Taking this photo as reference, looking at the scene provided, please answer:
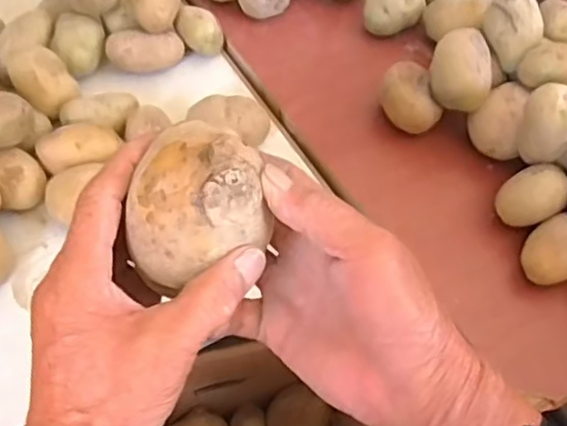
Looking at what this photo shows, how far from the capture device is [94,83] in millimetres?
637

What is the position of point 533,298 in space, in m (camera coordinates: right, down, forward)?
(0.201, 0.069, 0.508)

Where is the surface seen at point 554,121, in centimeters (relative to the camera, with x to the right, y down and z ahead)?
(21.6, -7.3, 50.5)

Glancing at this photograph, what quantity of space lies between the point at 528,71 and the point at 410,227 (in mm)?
176

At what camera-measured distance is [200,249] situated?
299mm

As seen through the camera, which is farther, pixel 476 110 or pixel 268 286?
pixel 476 110

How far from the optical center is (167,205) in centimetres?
29.6

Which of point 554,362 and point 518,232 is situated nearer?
point 554,362

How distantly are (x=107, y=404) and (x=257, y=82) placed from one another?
1.383 ft

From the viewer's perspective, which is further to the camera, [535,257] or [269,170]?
[535,257]

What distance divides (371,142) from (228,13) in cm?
22.5

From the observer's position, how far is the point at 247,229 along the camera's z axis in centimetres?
30.6

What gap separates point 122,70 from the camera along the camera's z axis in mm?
637

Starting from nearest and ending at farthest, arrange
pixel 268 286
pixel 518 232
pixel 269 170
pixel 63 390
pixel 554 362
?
pixel 63 390, pixel 269 170, pixel 268 286, pixel 554 362, pixel 518 232

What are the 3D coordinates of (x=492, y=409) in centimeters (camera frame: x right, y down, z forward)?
(9.5, 9.0, 28.9)

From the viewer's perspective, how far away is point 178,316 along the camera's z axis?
0.28 metres

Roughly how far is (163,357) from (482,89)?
396 mm

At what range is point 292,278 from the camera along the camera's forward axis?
0.35m

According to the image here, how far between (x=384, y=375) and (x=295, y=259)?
83mm

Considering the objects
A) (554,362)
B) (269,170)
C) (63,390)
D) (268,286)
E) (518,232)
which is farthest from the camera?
(518,232)

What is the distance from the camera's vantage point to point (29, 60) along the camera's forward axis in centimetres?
58.4

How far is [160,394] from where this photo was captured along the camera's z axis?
0.926ft

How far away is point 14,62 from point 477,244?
0.44m
